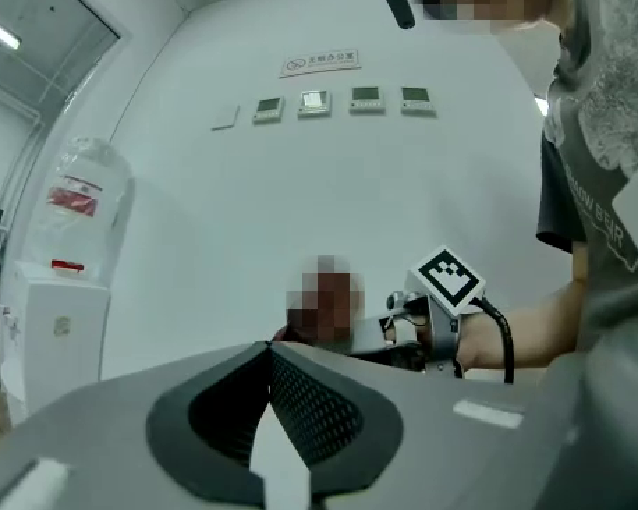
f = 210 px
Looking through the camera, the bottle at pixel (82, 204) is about 352 millimeters away.
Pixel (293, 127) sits 471 millimeters from the camera.
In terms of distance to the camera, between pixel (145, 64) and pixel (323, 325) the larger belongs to pixel (145, 64).
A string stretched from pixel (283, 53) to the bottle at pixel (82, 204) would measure 819 millimeters.
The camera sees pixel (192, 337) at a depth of 418 millimeters.
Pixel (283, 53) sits 544 millimeters from the camera.
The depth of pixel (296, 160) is 452 millimeters.
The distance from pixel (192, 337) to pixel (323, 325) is 399 millimeters.
